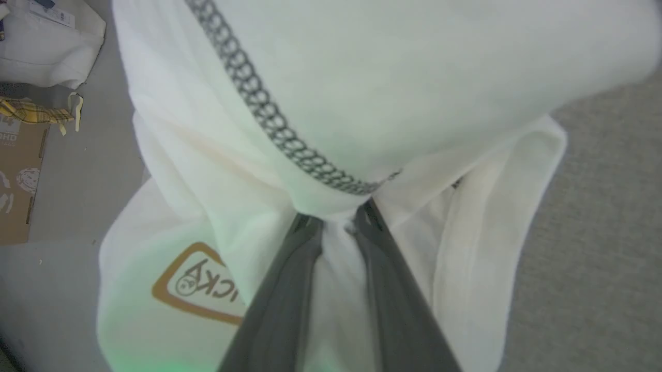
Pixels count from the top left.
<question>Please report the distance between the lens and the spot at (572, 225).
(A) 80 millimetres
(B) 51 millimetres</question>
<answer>(A)</answer>
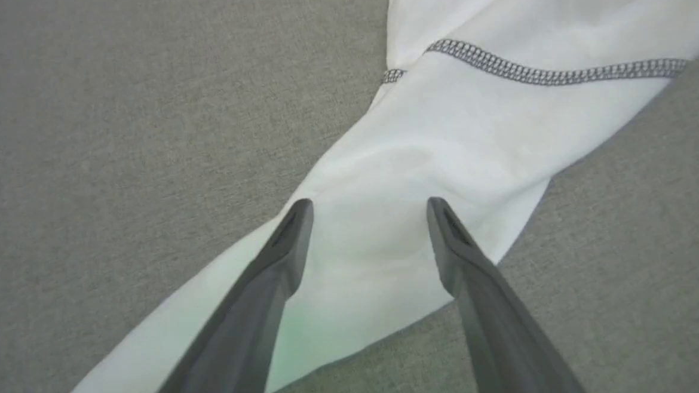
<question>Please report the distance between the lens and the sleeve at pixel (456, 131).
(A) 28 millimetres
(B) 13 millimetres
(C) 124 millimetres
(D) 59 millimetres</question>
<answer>(C)</answer>
